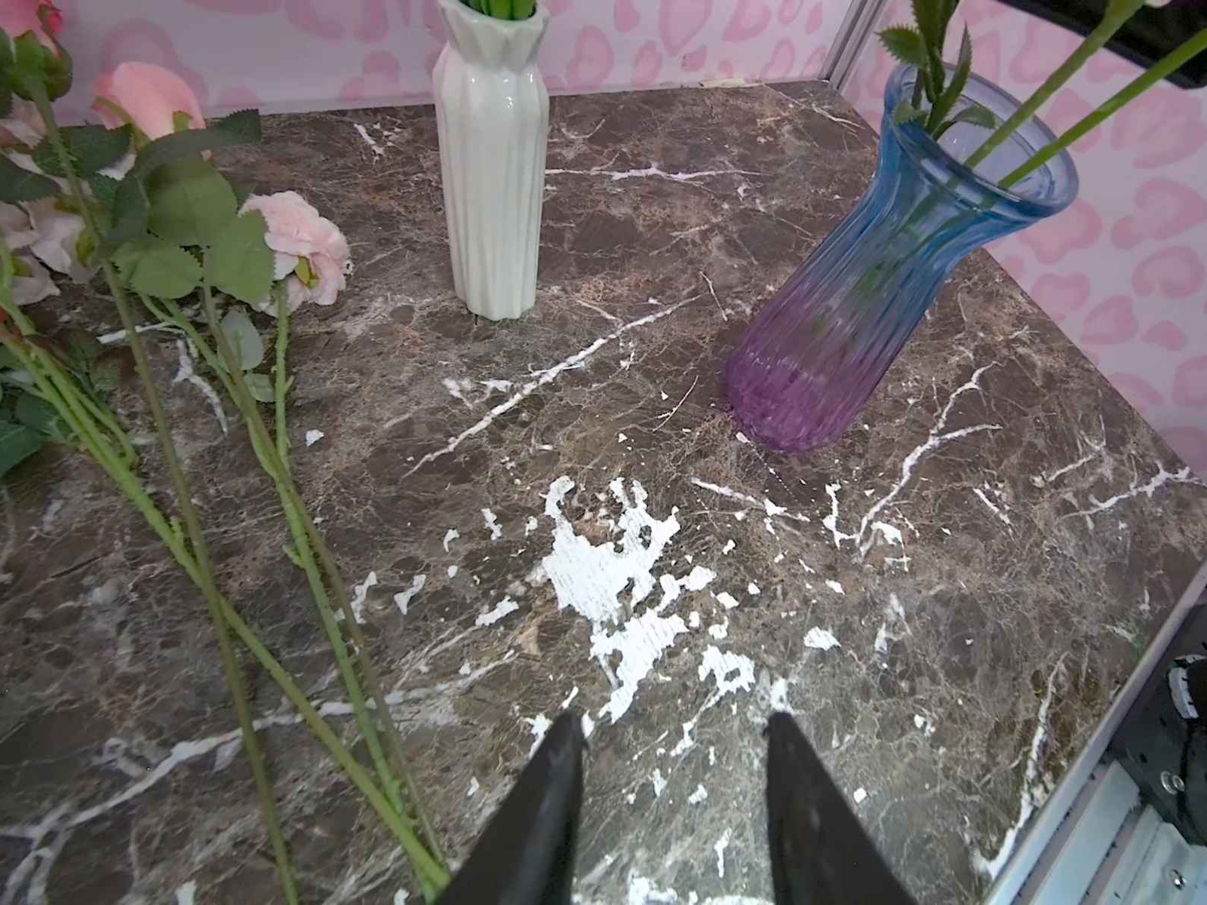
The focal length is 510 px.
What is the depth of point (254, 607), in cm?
26.0
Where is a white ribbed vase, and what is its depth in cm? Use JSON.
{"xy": [492, 157], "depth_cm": 27.6}
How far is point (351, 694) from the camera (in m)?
0.249
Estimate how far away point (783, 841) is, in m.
0.083
